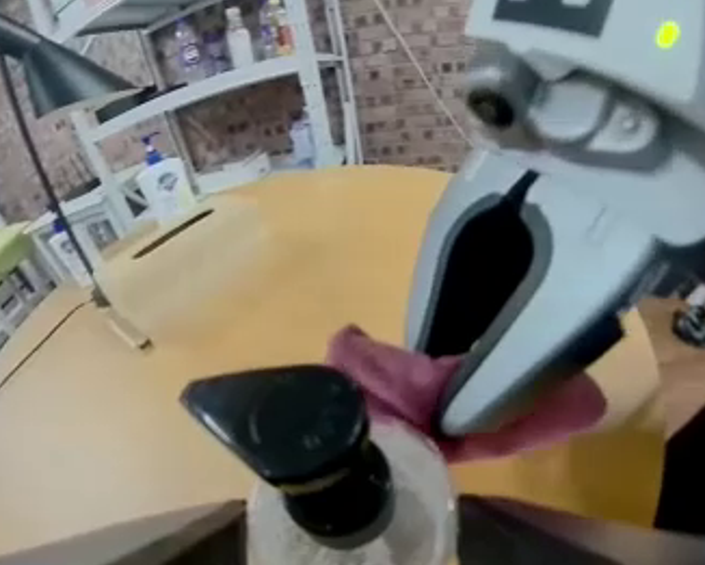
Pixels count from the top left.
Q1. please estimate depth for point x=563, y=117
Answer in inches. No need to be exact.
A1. 3 in

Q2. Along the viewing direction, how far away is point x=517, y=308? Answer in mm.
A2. 98 mm

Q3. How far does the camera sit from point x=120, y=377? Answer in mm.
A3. 304 mm

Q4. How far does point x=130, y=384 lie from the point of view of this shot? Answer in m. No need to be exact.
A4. 0.29 m

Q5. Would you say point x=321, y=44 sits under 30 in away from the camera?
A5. No

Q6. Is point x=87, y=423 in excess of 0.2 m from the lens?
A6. Yes

